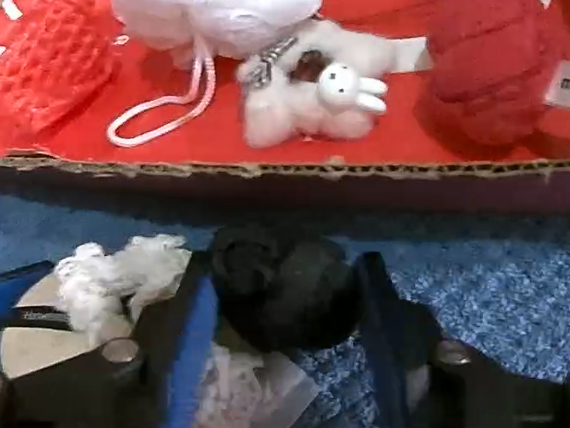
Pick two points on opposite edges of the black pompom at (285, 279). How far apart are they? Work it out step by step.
Physical size ≈ 2.9 cm
Edge pixels: (283, 237), (289, 350)
Size in the image = √((289 - 283)² + (350 - 237)²) = 113 px
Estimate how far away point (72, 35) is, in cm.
20.8
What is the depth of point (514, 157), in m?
0.123
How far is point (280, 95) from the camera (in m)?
0.161
